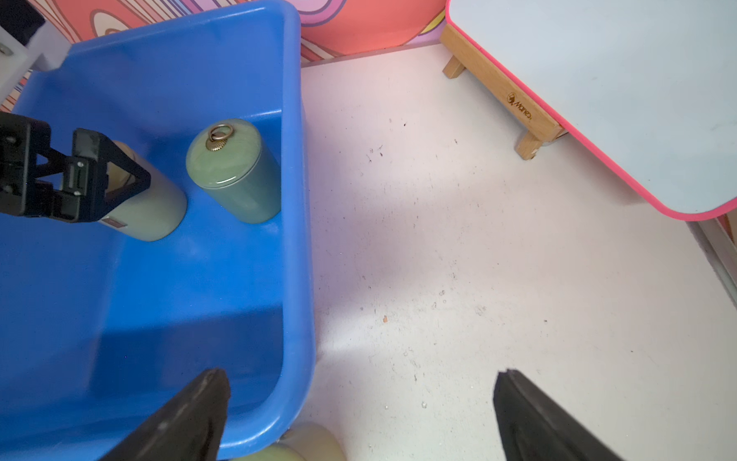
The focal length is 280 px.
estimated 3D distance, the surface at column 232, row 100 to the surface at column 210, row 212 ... 156 mm.
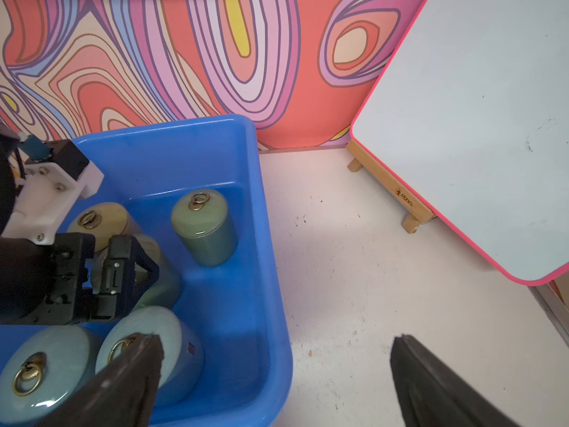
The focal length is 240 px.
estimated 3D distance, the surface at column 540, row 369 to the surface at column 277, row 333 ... 332 mm.
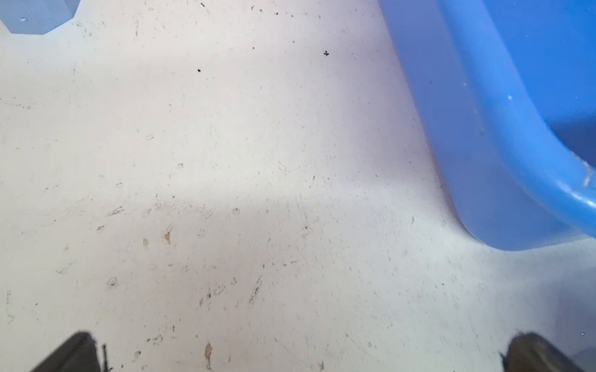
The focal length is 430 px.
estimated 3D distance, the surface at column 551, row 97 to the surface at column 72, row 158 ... 317 mm.
